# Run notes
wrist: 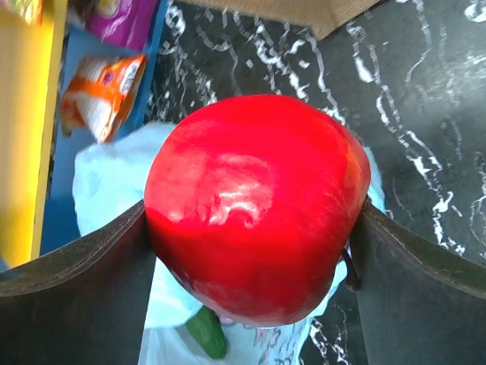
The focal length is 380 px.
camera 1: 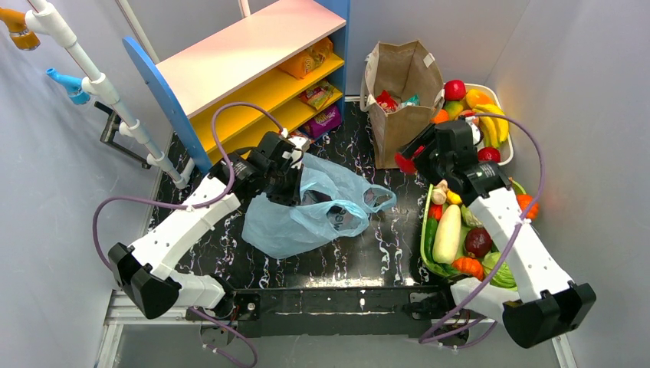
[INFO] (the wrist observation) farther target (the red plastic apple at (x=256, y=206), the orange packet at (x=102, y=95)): The orange packet
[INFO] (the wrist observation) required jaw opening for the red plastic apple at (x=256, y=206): 64 millimetres
